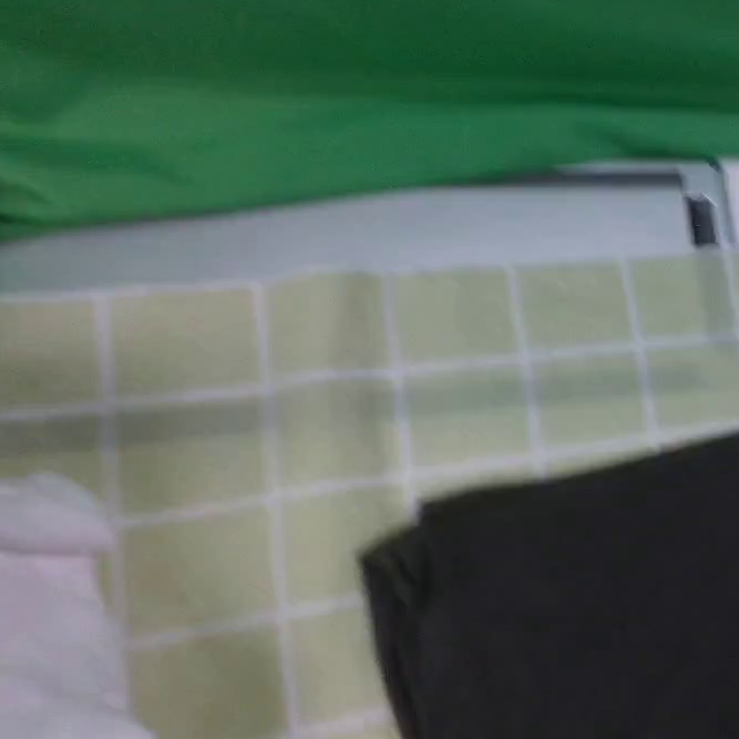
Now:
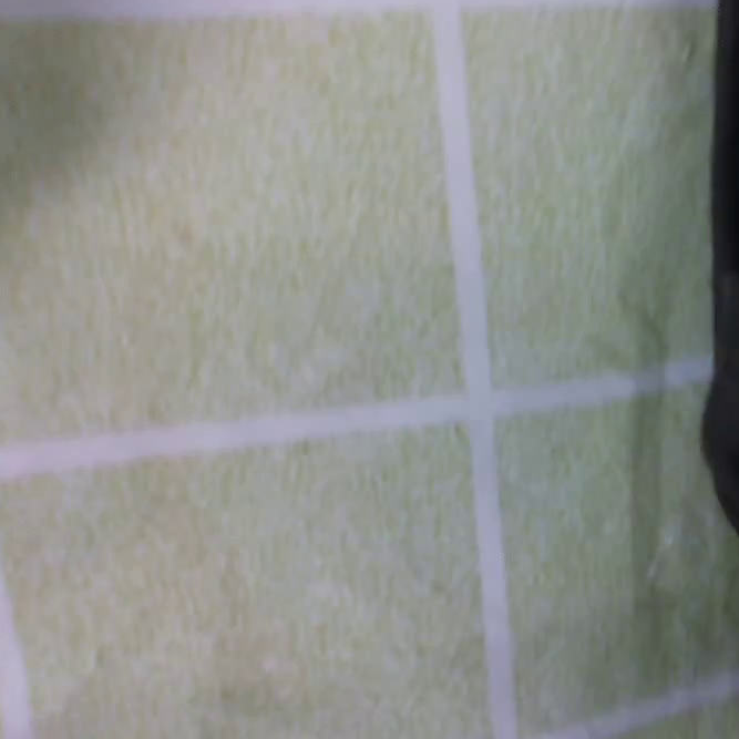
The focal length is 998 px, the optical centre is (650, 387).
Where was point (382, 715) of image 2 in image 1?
out of view
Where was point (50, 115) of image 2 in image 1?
out of view
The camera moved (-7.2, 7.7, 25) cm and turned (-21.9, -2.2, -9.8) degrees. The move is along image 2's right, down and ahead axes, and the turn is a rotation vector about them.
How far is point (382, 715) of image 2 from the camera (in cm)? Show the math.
Match in image 1: out of view, so can't triangulate
Depth by eye ≈ 11.1 cm
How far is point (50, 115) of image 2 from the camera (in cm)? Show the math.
Match in image 1: out of view, so can't triangulate
Depth by eye ≈ 8.9 cm
